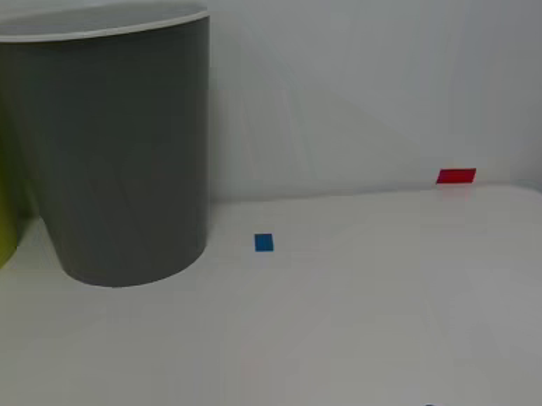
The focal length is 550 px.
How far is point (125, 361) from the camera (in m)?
0.442
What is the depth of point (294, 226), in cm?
60.2
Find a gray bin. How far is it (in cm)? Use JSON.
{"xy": [108, 151], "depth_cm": 45.9}
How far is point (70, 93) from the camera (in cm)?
43.3
